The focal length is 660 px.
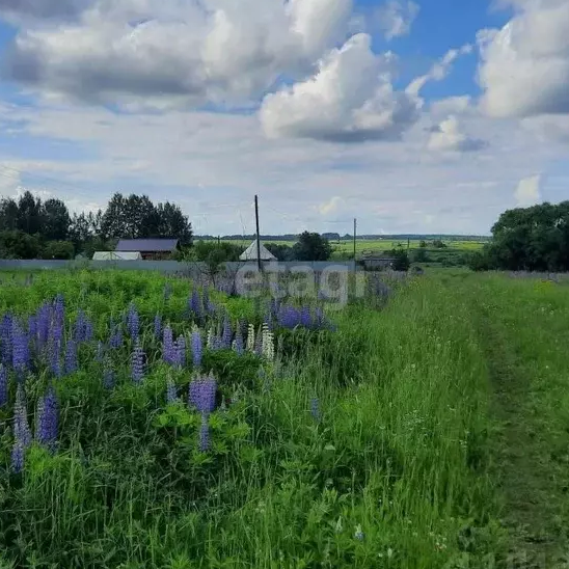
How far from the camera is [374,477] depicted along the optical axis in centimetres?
459

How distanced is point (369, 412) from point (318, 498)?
1518 millimetres

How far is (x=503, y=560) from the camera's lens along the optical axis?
4.13 meters

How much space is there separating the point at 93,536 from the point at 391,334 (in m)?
6.45

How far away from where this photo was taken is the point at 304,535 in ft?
12.5

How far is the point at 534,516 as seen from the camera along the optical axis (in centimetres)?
479

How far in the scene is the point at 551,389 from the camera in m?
8.12

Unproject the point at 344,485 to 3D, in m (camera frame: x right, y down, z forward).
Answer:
(0.43, 1.45, 4.78)

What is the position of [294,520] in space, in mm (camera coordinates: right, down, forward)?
(60, 1403, 3938)

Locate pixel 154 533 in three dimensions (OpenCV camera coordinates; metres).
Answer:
(-0.69, 1.32, 3.55)

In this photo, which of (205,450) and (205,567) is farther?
(205,450)

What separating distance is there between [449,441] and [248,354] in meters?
2.17

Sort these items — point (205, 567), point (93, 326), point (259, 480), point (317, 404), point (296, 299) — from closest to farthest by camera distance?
point (205, 567) → point (259, 480) → point (317, 404) → point (93, 326) → point (296, 299)

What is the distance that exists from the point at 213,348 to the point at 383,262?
2722 centimetres

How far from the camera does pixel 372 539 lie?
3.81 m

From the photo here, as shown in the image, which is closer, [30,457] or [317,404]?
[30,457]

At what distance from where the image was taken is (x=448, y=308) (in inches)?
579

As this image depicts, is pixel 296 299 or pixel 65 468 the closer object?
pixel 65 468

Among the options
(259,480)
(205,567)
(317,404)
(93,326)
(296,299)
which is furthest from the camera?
(296,299)

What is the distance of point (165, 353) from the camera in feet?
20.0

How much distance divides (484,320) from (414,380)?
9.08 m

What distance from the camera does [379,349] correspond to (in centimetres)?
874

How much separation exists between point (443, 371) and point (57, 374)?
4.42 m
